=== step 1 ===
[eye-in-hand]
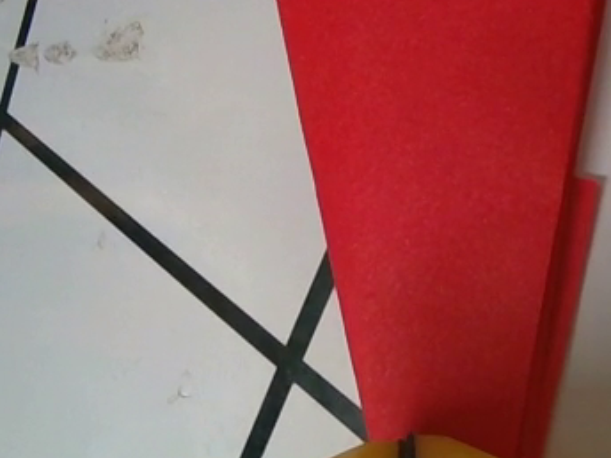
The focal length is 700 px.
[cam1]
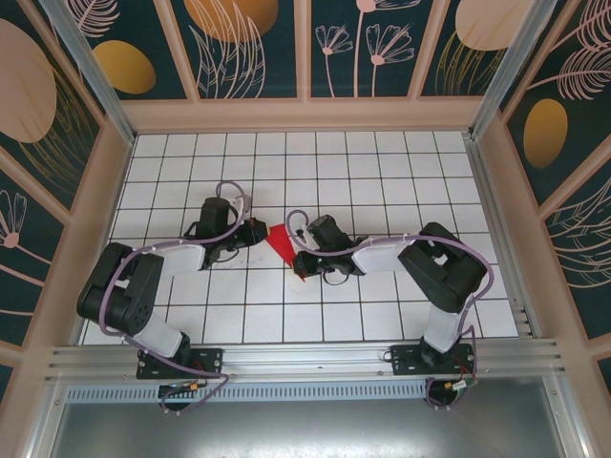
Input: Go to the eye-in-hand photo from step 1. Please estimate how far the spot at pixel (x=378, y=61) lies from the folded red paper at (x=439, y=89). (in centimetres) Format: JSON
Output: {"estimate_cm": 1.1}
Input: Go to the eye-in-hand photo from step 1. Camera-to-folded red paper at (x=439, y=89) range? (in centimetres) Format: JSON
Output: {"estimate_cm": 9.3}
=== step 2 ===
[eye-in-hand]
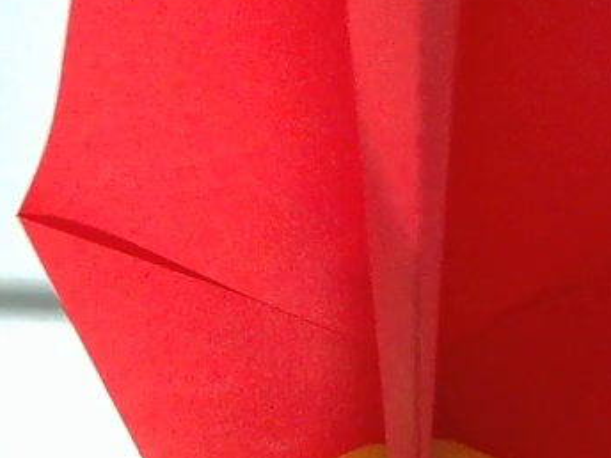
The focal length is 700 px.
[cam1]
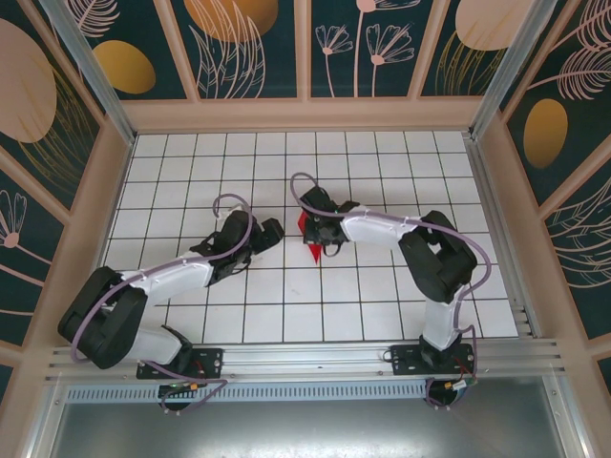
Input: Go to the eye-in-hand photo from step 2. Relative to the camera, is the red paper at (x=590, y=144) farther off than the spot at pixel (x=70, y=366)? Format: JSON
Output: {"estimate": false}
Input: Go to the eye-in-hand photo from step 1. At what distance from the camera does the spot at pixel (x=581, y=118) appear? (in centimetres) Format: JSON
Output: {"estimate_cm": 8.2}
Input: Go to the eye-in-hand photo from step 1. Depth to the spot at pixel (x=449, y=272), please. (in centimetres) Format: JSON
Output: {"estimate_cm": 9.2}
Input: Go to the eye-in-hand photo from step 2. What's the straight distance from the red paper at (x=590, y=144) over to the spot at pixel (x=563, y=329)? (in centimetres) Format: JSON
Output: {"estimate_cm": 2.3}
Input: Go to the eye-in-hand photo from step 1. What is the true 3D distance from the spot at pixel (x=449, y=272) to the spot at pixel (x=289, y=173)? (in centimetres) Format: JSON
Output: {"estimate_cm": 3.3}
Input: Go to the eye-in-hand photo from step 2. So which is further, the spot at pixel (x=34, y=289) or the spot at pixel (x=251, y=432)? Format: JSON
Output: {"estimate": "spot at pixel (x=34, y=289)"}
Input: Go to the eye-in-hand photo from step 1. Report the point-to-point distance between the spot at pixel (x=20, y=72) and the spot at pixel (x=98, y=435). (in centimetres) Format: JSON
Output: {"estimate_cm": 8.1}
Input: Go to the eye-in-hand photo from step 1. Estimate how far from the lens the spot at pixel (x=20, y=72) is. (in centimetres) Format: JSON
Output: {"estimate_cm": 16.4}
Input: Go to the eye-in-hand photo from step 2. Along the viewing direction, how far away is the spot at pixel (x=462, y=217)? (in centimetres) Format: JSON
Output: {"estimate_cm": 8.7}
